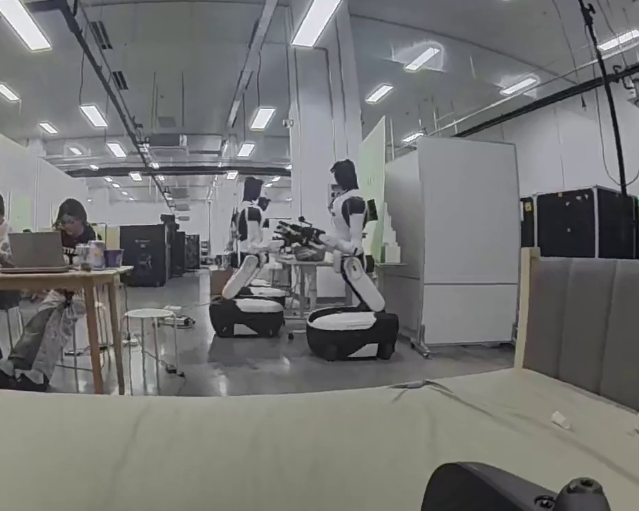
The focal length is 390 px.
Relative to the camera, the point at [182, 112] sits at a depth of 8.481 m.
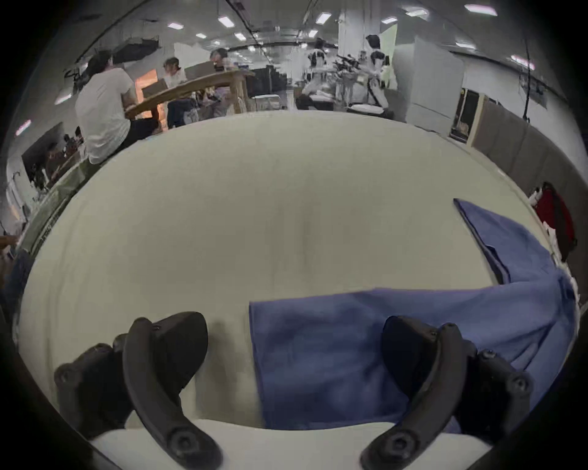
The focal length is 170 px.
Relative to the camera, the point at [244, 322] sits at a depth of 0.082 m.
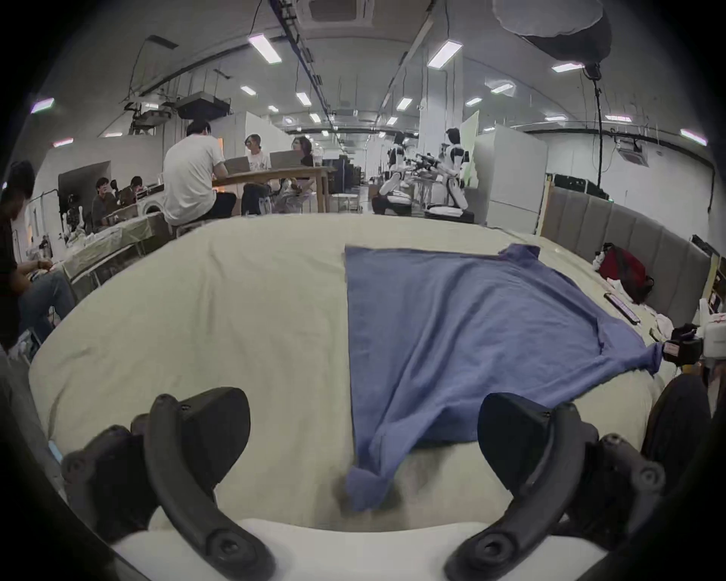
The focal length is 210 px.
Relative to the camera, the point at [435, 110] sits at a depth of 4.191 m.
